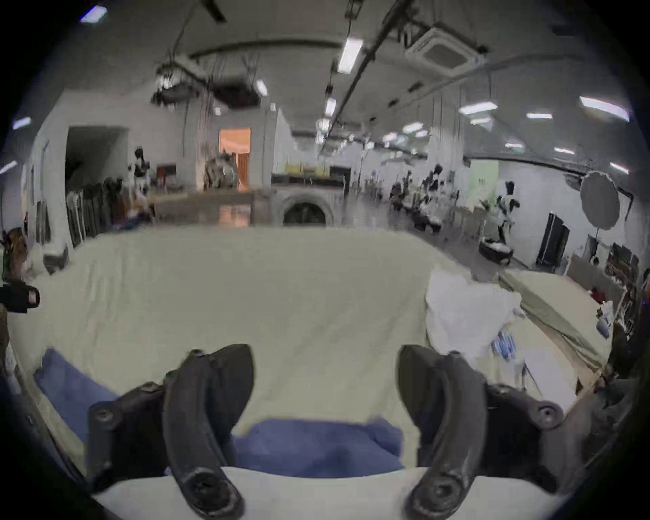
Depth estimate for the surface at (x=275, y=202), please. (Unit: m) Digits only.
1.5
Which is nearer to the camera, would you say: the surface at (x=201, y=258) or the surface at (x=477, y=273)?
surface at (x=201, y=258)
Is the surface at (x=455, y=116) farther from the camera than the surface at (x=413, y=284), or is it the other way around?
surface at (x=455, y=116)
